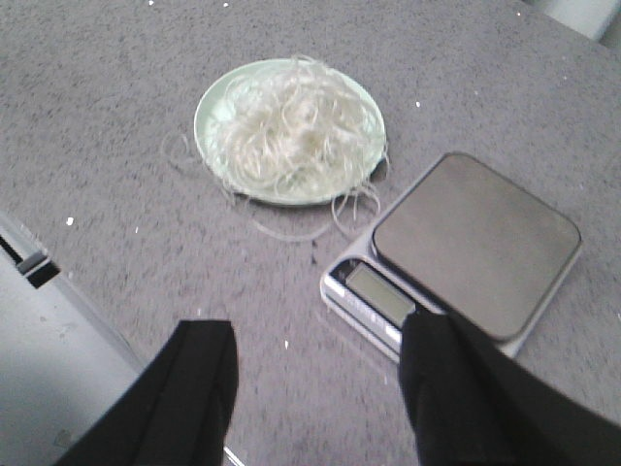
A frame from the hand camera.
Operator: Does the surface at (157, 317) lie beyond 220 millimeters of the camera? Return a boolean.
Robot: True
Operator: Which is closer: the surface at (248, 225), the surface at (405, 396)? Answer in a sentence.
Robot: Pretty sure it's the surface at (405, 396).
Operator: What depth does the camera see the surface at (333, 353) at? [millimetres] Tell me briefly.
Robot: Roughly 371 millimeters from the viewpoint.
